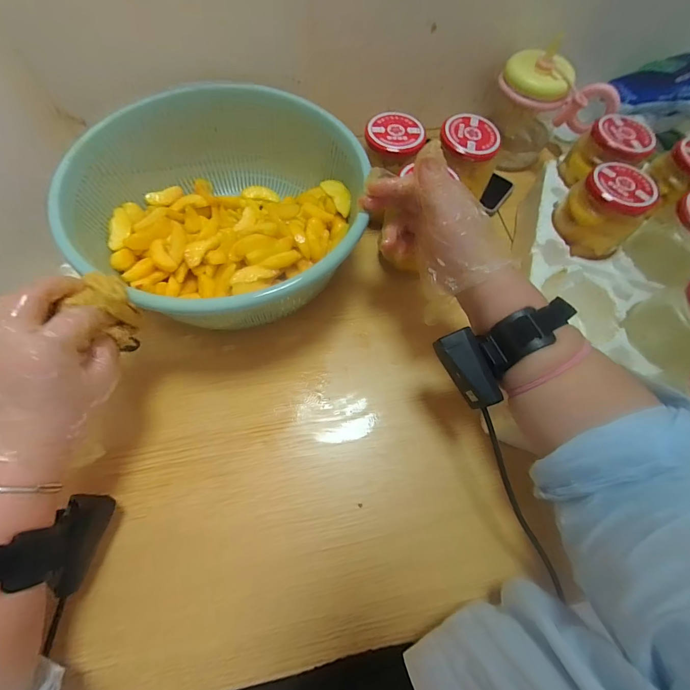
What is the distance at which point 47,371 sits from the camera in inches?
9.63

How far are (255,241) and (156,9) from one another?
1.369ft

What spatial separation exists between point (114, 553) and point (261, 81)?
684 millimetres

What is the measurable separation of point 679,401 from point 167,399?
452 millimetres

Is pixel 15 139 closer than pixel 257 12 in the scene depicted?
Yes

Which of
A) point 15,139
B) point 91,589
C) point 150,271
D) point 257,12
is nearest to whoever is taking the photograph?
point 91,589

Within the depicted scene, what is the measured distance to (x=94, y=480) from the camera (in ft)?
1.136

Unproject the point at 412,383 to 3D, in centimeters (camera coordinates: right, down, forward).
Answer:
(7.7, 4.4, 40.3)

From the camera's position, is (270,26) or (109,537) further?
(270,26)

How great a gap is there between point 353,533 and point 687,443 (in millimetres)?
267

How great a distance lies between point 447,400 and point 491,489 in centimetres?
9.9

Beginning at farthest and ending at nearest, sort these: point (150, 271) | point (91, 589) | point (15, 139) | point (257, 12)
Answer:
point (257, 12)
point (15, 139)
point (150, 271)
point (91, 589)

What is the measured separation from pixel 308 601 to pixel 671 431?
313 millimetres

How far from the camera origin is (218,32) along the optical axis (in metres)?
0.548

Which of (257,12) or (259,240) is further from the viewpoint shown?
(257,12)

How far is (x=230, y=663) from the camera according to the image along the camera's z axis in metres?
0.294

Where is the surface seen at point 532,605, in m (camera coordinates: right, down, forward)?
(0.138, 0.191, 0.260)

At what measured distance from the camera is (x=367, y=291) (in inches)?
18.01

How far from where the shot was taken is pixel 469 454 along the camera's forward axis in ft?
1.231

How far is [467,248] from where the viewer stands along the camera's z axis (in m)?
0.304

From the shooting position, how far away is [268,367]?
41.9 centimetres

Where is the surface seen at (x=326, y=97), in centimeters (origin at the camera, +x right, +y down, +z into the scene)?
(-3.0, -41.3, 58.9)

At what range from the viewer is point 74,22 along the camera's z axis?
46.3 cm
